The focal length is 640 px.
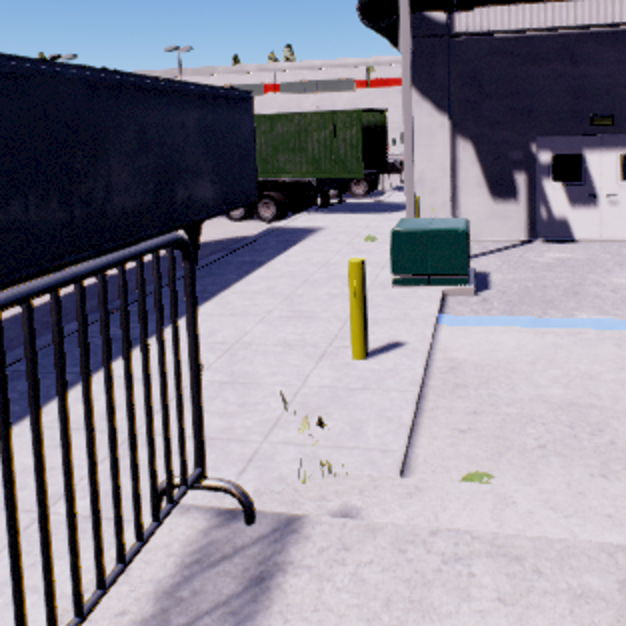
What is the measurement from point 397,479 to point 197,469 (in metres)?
2.96

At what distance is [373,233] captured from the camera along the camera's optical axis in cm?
1671

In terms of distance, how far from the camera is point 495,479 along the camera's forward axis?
213 inches

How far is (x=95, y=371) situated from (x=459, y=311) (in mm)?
5305

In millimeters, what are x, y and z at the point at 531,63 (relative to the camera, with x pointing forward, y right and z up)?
(14157, 5212, 5959)

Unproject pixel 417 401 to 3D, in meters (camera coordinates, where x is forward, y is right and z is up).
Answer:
(6.65, 1.06, -0.82)

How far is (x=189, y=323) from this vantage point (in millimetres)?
2205

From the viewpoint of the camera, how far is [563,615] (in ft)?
6.15

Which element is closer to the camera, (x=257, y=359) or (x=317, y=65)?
(x=257, y=359)

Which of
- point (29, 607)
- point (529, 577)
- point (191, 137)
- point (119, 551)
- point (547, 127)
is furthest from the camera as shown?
point (547, 127)

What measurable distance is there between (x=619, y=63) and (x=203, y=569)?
15.2 metres

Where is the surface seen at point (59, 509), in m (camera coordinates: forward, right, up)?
(5.23, -1.86, -1.37)

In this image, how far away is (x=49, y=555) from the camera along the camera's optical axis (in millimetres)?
1577

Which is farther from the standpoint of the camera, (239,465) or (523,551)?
(239,465)

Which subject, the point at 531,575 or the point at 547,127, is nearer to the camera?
the point at 531,575

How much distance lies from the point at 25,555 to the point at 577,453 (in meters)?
4.28

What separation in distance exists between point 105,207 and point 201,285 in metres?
2.58

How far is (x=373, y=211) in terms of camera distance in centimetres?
2108

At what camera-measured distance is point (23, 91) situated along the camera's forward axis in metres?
7.93

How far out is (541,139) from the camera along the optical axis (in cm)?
1469

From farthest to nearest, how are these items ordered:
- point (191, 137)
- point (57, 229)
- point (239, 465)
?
point (191, 137), point (57, 229), point (239, 465)

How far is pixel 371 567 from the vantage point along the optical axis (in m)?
2.11

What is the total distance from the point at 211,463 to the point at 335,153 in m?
15.4
